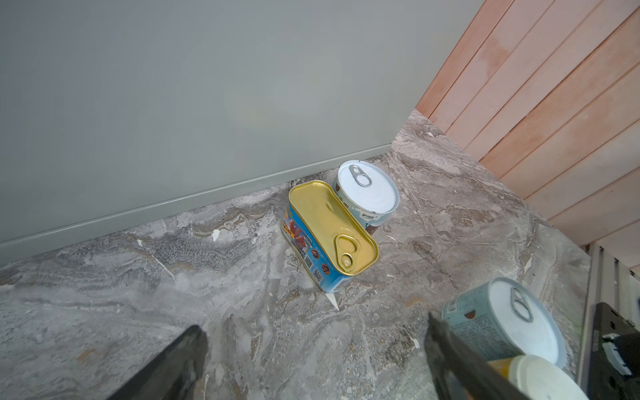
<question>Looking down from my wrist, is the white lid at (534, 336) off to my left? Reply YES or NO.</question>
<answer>NO</answer>
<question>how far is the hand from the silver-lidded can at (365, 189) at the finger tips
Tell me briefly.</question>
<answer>178mm, roughly.</answer>
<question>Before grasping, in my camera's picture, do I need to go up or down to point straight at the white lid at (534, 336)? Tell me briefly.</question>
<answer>Direction: down.</answer>
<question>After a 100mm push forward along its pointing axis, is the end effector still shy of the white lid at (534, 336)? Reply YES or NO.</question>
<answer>NO</answer>
